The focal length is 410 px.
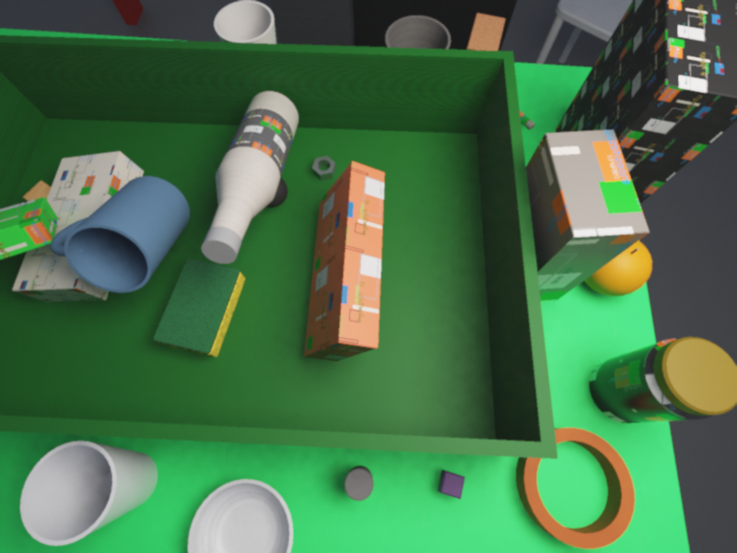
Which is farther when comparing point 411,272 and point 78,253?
point 411,272

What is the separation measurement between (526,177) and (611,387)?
21.2cm

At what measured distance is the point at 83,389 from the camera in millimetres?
430

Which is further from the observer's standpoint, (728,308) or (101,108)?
(728,308)

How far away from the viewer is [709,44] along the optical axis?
1.003ft

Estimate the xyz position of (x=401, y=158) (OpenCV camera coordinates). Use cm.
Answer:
(4.2, -15.2, 53.4)

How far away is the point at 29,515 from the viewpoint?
1.031 ft

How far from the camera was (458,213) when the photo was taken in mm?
504

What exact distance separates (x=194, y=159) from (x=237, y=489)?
393 mm

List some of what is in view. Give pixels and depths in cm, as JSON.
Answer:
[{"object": "bottle", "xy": [250, 171], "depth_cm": 39.6}, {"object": "box", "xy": [347, 267], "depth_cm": 37.6}, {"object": "jar", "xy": [666, 382], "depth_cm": 31.9}]

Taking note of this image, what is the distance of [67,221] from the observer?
449 mm

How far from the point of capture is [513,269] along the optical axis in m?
0.378

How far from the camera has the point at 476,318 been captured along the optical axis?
17.96 inches

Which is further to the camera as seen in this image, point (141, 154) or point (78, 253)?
point (141, 154)

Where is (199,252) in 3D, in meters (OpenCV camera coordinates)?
(-0.199, -0.029, 0.486)

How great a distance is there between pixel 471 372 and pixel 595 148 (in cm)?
24.0

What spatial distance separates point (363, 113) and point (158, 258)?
300mm

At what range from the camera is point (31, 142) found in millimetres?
536
